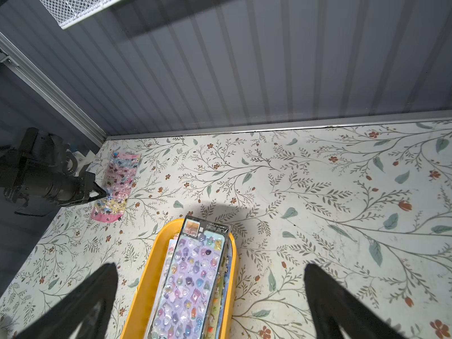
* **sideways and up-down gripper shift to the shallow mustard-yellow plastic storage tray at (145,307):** 116 mm left, then 265 mm down.
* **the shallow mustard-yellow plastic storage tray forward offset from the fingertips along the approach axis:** 130 mm.
